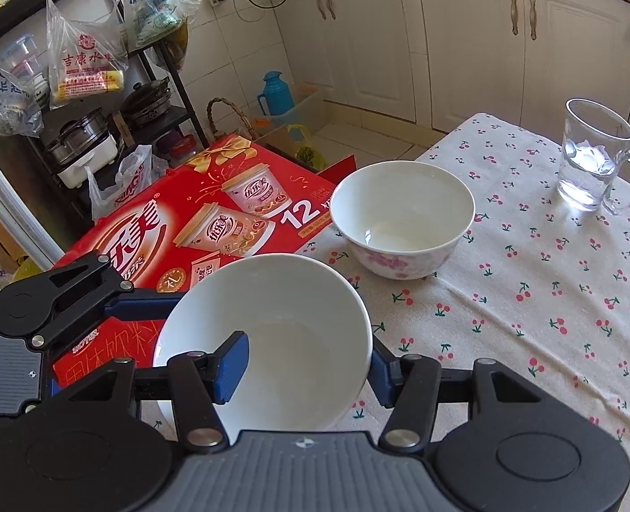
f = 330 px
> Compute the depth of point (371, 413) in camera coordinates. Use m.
0.20
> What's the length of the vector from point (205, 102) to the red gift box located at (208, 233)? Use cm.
132
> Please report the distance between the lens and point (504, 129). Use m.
0.39
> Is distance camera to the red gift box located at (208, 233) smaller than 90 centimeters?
Yes.
